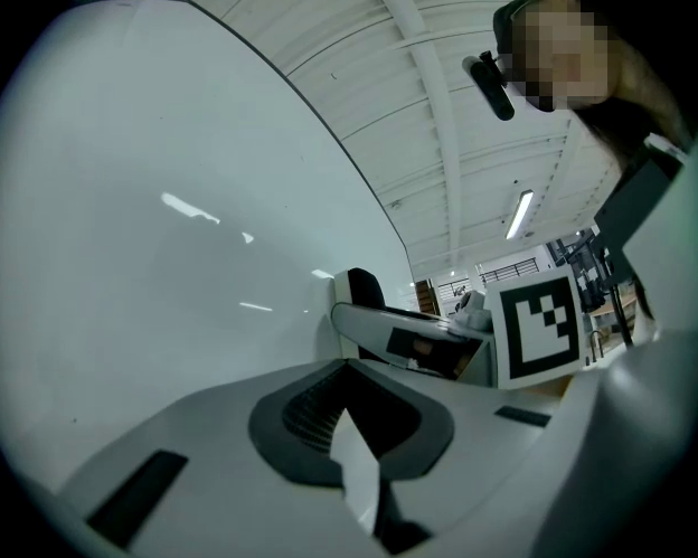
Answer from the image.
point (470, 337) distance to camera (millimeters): 96
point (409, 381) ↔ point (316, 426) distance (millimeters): 53
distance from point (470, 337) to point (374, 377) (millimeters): 72
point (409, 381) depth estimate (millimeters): 71
